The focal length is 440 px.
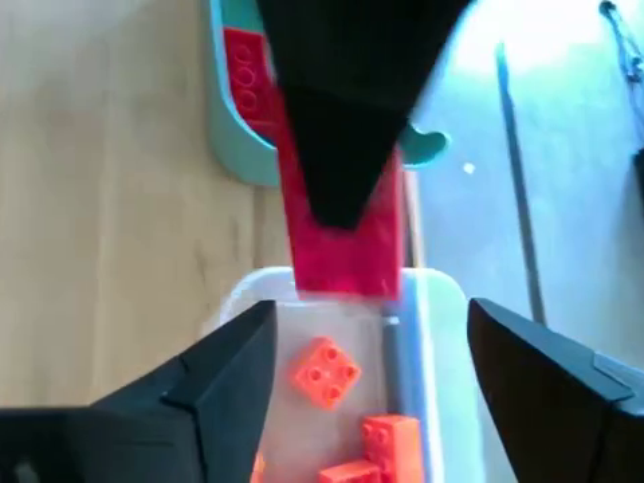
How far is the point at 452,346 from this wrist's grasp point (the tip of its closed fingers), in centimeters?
21.1

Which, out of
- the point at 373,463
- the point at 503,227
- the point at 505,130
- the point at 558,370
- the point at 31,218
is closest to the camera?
the point at 558,370

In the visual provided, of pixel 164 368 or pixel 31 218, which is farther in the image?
pixel 31 218

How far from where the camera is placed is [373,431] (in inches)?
10.98

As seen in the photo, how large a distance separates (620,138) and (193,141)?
2.748 m

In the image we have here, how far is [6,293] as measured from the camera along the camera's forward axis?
0.727ft

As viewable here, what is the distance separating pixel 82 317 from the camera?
0.235 m

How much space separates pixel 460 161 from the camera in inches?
65.54

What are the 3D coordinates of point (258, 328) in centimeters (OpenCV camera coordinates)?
(-1.3, 1.7, 8.8)

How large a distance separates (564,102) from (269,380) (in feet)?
8.224

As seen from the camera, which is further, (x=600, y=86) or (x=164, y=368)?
(x=600, y=86)

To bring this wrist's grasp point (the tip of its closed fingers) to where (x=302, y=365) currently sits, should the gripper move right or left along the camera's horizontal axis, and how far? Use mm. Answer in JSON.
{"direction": "left", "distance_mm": 26}

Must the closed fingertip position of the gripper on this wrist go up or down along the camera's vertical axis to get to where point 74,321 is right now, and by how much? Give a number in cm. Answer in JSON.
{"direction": "down", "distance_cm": 2.3}

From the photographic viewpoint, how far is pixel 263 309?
99 mm

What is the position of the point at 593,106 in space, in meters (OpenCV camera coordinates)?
(1.463, -0.726, 2.286)

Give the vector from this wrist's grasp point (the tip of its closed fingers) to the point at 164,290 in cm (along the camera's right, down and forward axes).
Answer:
(-10.6, 1.0, 14.8)

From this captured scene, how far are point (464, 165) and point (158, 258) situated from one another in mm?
1587

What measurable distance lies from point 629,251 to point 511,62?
1.119 meters

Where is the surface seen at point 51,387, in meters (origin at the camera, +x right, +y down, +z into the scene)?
(-0.136, 0.073, 0.222)

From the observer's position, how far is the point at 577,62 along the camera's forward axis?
2314 millimetres

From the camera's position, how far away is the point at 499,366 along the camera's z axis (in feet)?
0.285

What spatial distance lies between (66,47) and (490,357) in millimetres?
287

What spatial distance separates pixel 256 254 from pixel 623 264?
7.699ft

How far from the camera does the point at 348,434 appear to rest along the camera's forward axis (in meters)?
0.288

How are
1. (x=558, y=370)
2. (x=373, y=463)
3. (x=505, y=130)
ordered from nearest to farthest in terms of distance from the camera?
(x=558, y=370)
(x=373, y=463)
(x=505, y=130)

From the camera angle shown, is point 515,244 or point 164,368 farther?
point 515,244

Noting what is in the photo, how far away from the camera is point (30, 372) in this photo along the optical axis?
21.9 cm
